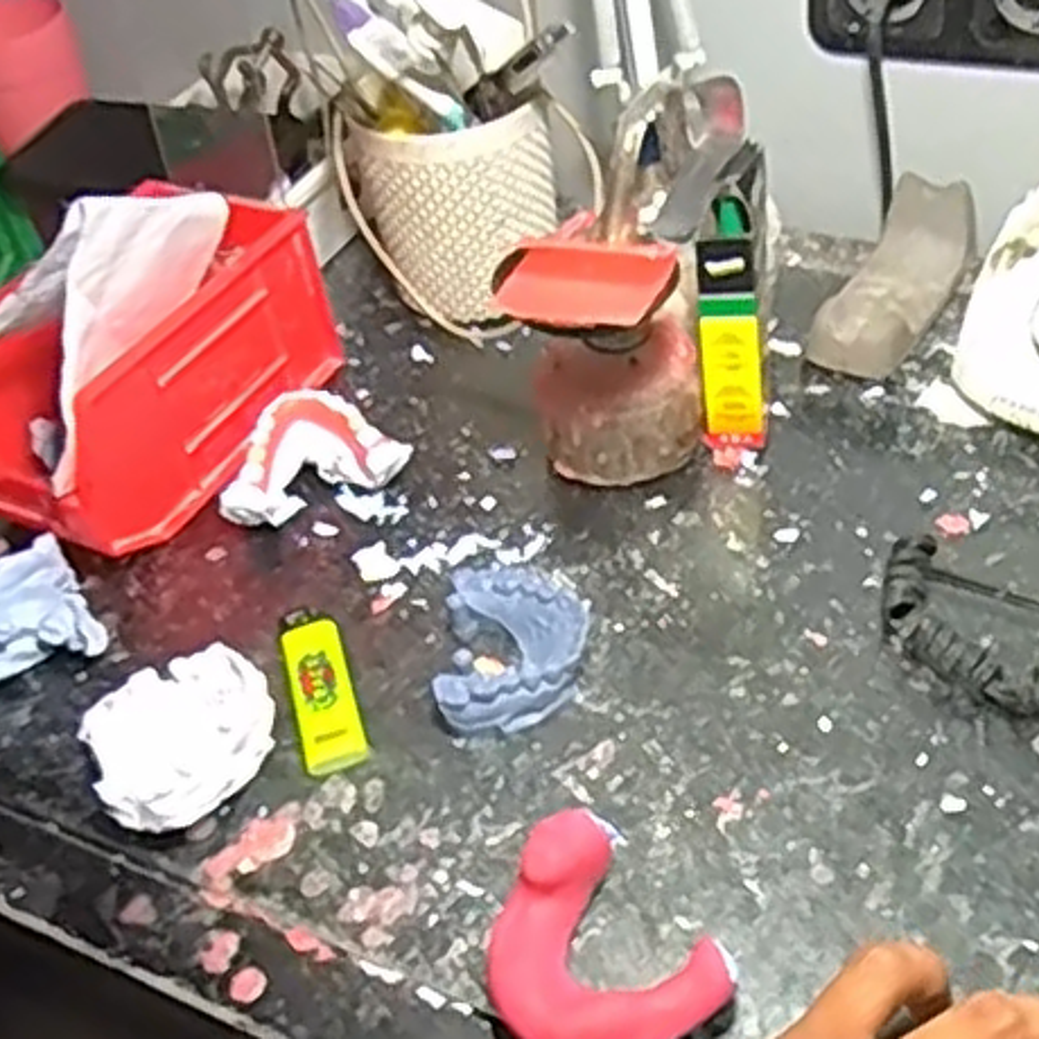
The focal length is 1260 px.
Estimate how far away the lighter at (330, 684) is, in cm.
48.7
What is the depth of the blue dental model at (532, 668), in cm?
48.4
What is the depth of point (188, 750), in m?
0.45
